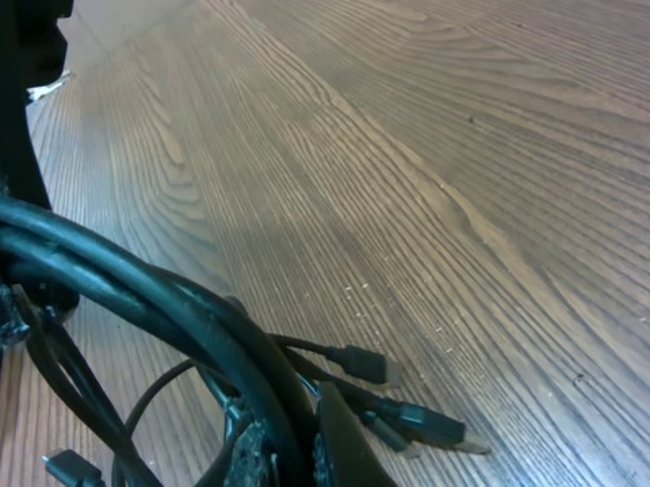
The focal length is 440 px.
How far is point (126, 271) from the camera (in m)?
0.070
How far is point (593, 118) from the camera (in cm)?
28.4
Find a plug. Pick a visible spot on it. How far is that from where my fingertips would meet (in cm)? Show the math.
Where the fingertips would meet: pixel (308, 402), depth: about 9.5 cm
Plug: pixel (364, 364), depth: about 23.5 cm
Forward = object depth - fingertip depth = 23.5 - 9.5 = 14.0 cm
Right of the fingertips: about 3.0 cm
Down from the fingertips: about 3.1 cm
Total distance = sqrt(forward^2 + right^2 + down^2) = sqrt(14.0^2 + 3.0^2 + 3.1^2) = 14.6 cm
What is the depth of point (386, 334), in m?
0.246
